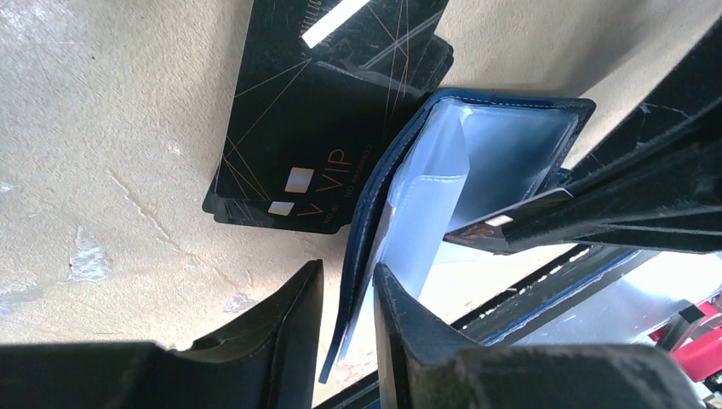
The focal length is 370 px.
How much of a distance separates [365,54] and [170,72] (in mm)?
57

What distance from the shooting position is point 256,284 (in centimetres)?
18.1

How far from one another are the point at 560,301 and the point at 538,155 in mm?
247

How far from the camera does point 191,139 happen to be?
4.69 inches

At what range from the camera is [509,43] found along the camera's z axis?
14.1 centimetres

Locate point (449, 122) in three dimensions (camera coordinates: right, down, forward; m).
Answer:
(0.031, -0.032, 0.136)

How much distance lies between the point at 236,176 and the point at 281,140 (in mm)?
20

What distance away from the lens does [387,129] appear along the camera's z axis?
0.132m

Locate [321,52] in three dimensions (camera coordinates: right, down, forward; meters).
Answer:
(-0.013, -0.045, 0.105)

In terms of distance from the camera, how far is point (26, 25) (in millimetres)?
86

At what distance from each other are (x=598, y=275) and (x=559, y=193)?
26.9cm

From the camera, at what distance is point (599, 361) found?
32mm

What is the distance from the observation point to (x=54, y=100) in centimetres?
9.7

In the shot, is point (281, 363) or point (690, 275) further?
point (690, 275)

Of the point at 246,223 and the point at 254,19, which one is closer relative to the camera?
the point at 254,19

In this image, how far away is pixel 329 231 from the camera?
159mm

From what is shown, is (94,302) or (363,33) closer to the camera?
(363,33)

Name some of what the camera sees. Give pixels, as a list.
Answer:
- clear sleeve [426, 196]
